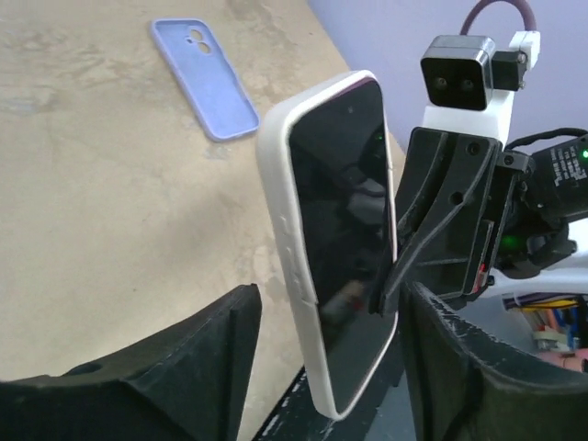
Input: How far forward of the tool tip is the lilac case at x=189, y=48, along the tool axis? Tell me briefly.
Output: Approx. 38.5 centimeters.
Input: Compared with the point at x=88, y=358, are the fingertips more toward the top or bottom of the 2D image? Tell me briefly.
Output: The fingertips are nearer the top of the 2D image than the point at x=88, y=358.
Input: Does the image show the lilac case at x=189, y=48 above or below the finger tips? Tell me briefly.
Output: The lilac case at x=189, y=48 appears above the finger tips in the image.
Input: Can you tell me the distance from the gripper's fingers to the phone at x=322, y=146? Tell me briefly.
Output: The fingertips are 5.3 centimeters from the phone at x=322, y=146.
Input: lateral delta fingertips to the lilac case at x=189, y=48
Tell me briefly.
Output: Roughly 18.3 centimeters to the left.
